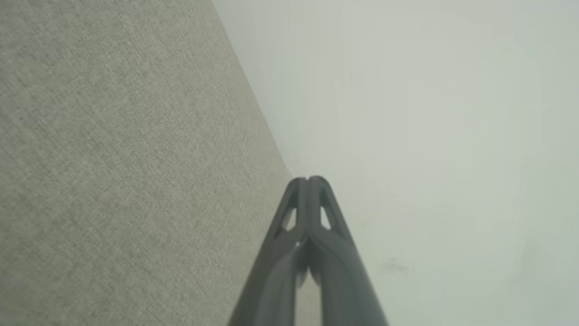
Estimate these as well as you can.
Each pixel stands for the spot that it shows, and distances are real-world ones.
As the crow flies, point (555,110) to point (447,319) is 29 inches.
As the crow flies, point (196,0) to point (454,56) is 17 inches.
As the crow flies, point (167,27) to point (531,118) is 25 inches.
